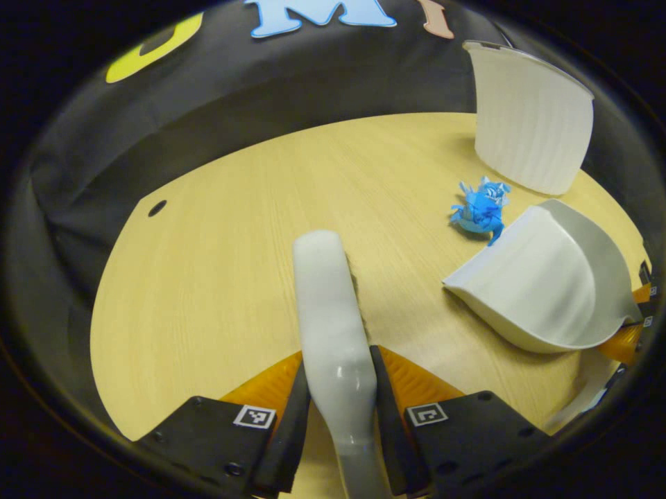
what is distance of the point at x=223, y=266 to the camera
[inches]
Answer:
About 9.1 inches from the camera.
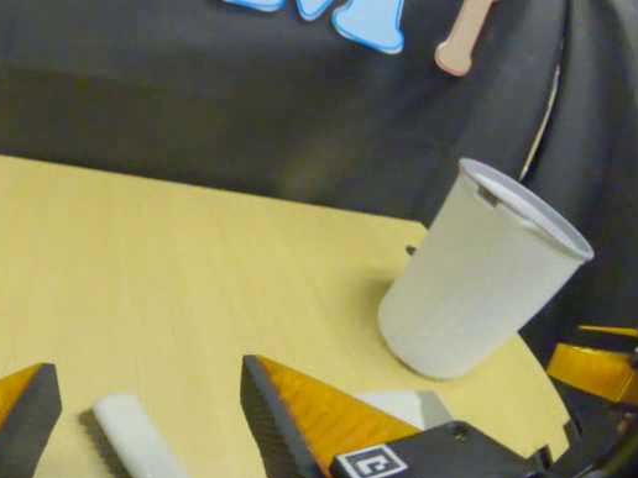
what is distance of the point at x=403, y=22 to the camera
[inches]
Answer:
About 25.5 inches from the camera.
